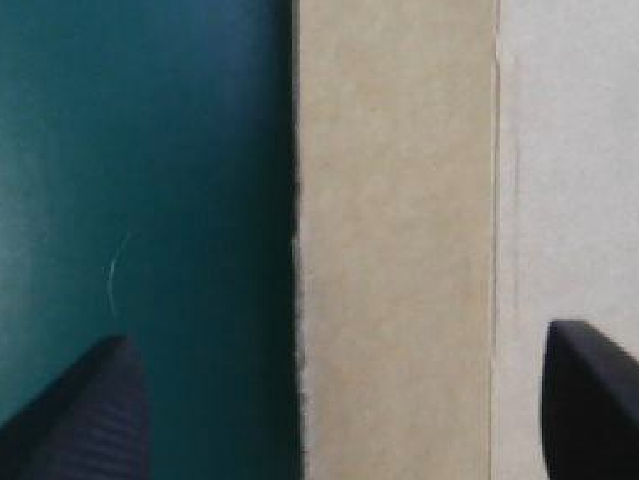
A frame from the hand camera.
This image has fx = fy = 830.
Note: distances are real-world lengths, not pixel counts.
<question>I'm wondering how far the point at (529, 244) is from the point at (287, 417). Tell me briefly.</question>
<answer>Somewhere around 0.091 meters.</answer>
<question>In this picture, how far from the camera is the point at (282, 324)? Tell me briefly.</question>
<answer>0.256 meters.</answer>
<question>How far away does the point at (36, 289) sit from the point where this was shot? Answer in a sentence.</question>
<answer>The depth is 0.251 meters.</answer>
<question>I'd like the distance from the camera to the point at (287, 417). Tell me briefly.</question>
<answer>Depth: 0.260 meters.</answer>
